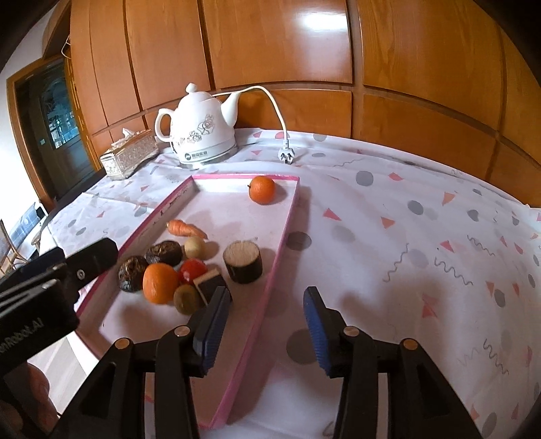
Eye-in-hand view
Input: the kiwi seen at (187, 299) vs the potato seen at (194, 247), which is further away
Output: The potato.
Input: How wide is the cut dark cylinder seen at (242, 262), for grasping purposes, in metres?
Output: 0.032 metres.
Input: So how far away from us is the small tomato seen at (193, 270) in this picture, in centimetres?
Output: 18.3 centimetres.
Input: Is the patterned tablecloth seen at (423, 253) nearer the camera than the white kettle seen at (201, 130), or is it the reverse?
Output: The patterned tablecloth.
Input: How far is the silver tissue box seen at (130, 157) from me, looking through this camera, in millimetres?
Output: 486 millimetres.
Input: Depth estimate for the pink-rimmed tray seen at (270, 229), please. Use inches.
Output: 9.7 inches.
